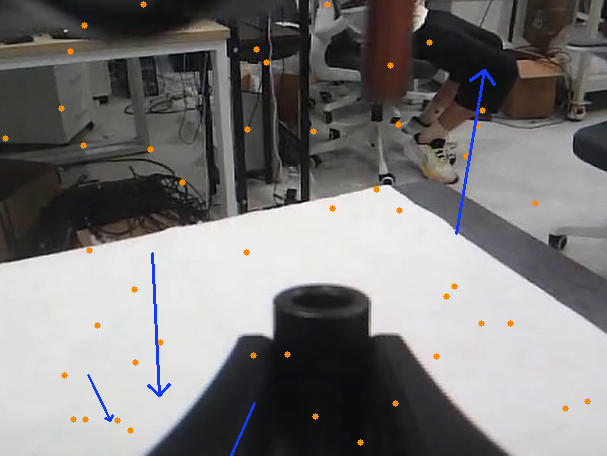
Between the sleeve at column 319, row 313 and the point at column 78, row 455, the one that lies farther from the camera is the point at column 78, row 455.
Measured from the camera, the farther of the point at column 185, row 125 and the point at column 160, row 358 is the point at column 185, row 125.
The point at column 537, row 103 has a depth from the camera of 3.2 m.
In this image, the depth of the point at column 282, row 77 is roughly 2.5 m.
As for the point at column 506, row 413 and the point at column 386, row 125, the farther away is the point at column 386, row 125.
